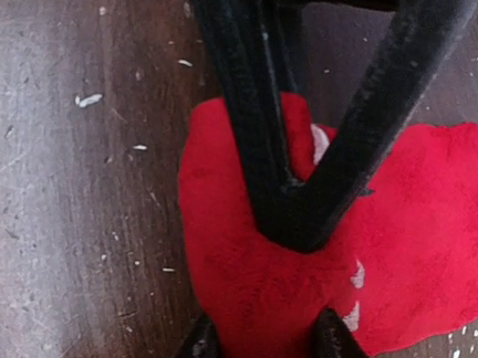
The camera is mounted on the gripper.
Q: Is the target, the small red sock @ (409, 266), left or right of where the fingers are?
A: right
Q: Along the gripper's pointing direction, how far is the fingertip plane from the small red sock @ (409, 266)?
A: 2.6 cm
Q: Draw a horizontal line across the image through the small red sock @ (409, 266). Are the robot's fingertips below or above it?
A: below
